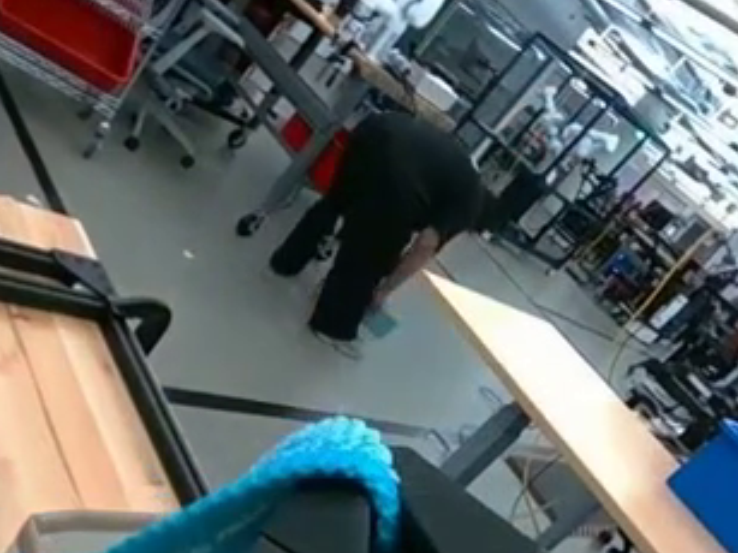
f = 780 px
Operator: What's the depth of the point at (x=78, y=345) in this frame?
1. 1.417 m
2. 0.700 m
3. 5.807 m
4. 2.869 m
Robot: 2. 0.700 m
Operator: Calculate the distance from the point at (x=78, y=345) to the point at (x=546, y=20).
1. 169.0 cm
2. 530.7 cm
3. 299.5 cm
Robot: 2. 530.7 cm
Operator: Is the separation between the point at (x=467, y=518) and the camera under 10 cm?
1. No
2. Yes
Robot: 2. Yes
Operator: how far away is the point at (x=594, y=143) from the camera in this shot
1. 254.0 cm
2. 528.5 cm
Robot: 2. 528.5 cm
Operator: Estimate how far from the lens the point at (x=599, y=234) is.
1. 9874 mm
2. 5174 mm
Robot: 2. 5174 mm
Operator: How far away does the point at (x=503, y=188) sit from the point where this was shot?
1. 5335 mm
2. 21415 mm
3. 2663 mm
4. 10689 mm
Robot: 1. 5335 mm
